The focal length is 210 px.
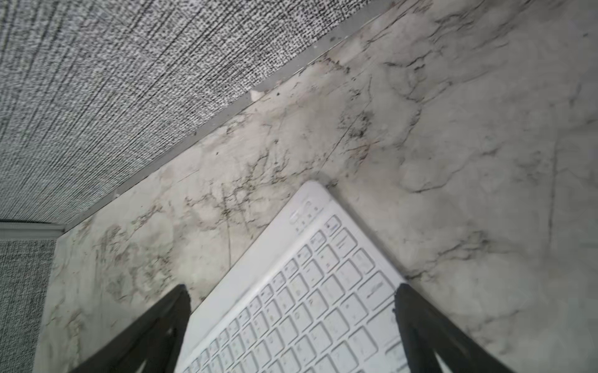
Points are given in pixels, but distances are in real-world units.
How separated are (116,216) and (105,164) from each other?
114mm

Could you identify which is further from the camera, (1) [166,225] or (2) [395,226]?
(1) [166,225]

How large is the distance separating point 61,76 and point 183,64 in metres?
0.13

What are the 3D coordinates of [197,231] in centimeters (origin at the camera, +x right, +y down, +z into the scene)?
(-12.0, 5.9, 26.7)

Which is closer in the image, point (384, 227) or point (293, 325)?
point (384, 227)

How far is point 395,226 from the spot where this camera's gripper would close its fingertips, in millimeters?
88

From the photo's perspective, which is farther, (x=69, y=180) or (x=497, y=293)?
(x=69, y=180)

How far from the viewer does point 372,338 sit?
0.453 ft

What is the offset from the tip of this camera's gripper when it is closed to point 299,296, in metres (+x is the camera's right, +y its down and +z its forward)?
(0.006, 0.038, 0.077)

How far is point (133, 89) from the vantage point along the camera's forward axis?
9.23 inches

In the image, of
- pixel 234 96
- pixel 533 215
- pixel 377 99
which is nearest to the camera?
pixel 533 215

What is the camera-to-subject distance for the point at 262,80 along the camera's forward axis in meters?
0.23

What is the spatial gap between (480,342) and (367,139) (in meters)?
0.13

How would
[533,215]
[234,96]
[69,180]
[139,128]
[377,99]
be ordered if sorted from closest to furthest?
1. [533,215]
2. [377,99]
3. [234,96]
4. [139,128]
5. [69,180]

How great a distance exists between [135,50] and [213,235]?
19.0 cm

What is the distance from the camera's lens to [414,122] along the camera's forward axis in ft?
0.49

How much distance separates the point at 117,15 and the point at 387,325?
11.66 inches

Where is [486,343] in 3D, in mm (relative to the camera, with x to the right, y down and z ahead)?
(102, 79, 109)

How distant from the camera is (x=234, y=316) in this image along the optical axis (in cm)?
20.6

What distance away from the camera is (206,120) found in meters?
0.28

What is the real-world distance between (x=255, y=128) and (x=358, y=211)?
151mm

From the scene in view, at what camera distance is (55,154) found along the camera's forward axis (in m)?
0.33

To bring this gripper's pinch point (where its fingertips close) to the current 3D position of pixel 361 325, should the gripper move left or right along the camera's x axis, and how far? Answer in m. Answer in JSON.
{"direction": "right", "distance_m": 0.047}

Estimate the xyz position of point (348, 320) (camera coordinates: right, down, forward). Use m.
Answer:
(0.040, 0.092, 0.148)

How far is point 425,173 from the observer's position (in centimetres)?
13.9

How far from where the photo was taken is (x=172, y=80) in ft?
0.75

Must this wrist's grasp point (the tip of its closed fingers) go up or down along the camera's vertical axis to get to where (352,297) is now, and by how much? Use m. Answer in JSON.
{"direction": "down", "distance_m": 0.027}
